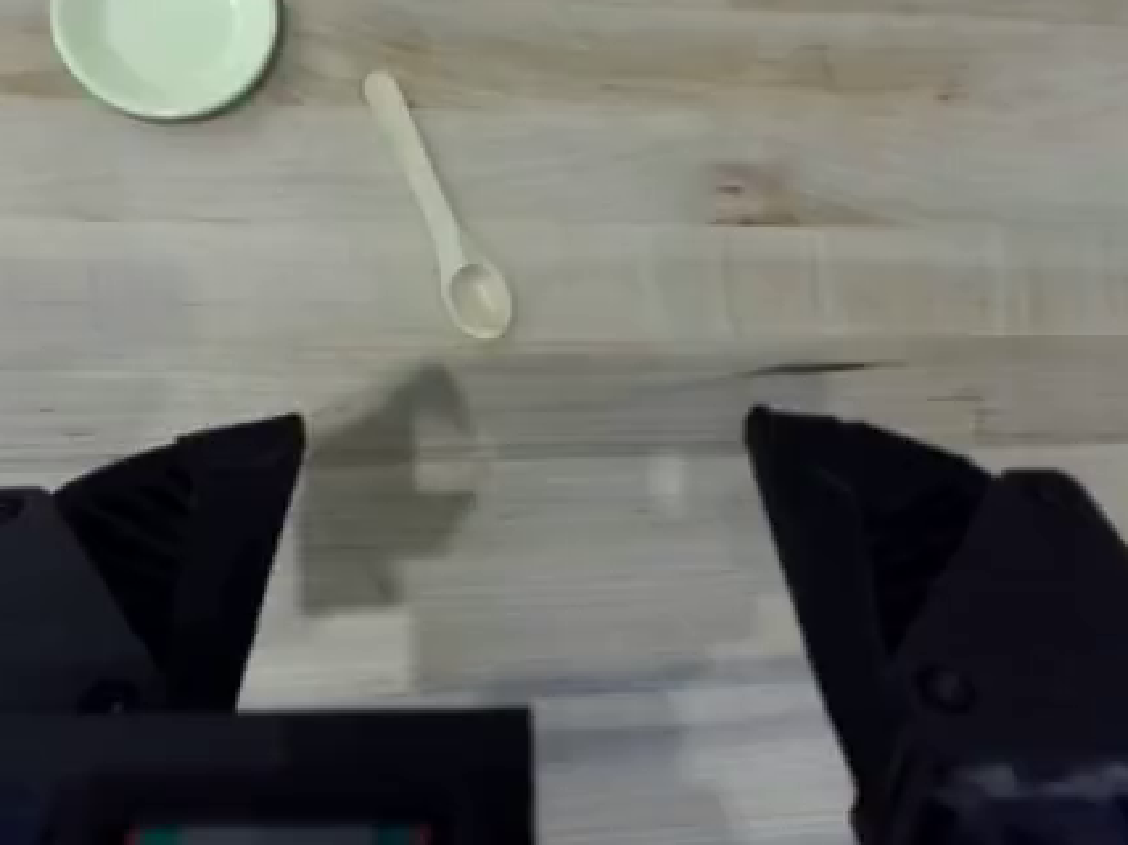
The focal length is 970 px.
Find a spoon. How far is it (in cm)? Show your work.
Pixel: (471, 281)
Edges: (368, 78), (496, 335)
Size in the image = √((496 − 368)² + (335 − 78)²) = 287 px
Physical size ≈ 11.0 cm
Depth = focal length × physical size / size in the image = 970 × 11.0 / 287 = 37.2 cm
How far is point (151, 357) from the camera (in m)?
0.350
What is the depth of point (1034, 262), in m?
0.407
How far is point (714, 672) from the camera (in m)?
0.370
